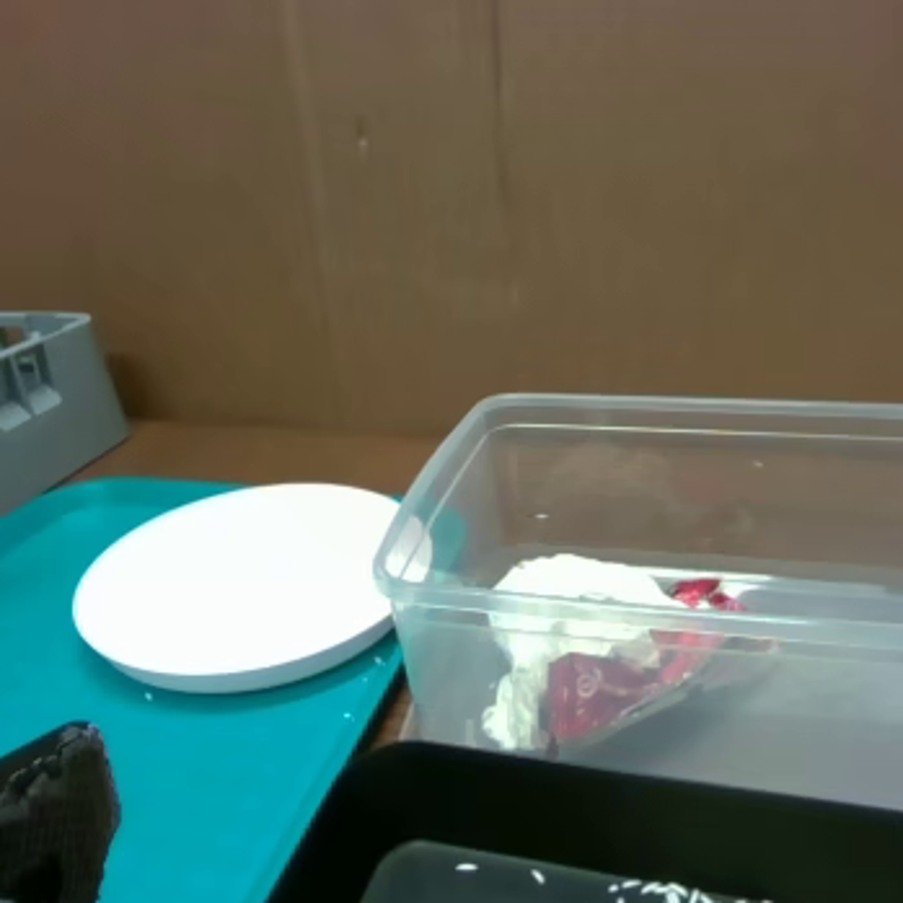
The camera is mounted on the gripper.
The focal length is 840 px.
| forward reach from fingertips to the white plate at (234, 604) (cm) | 30.3 |
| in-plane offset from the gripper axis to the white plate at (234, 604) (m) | left: 0.149 and down: 0.184 |
